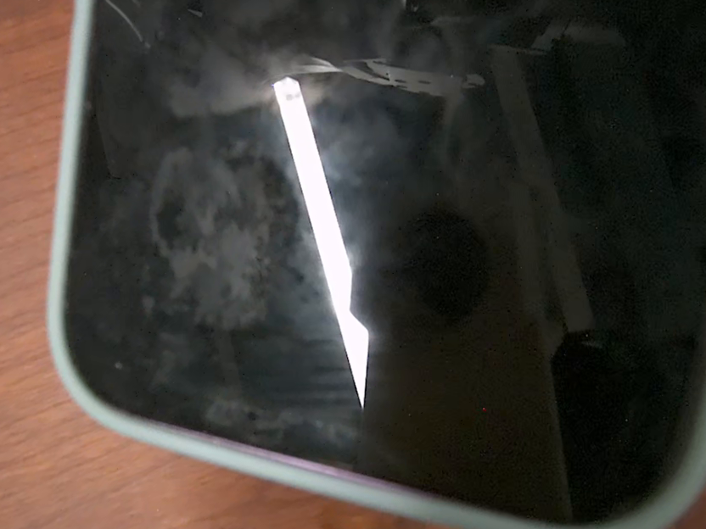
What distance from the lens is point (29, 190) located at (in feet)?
0.423

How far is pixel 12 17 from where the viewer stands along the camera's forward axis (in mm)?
130

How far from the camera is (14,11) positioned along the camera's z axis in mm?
130

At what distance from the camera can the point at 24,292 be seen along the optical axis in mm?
127

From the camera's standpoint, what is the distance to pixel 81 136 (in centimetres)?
7.4
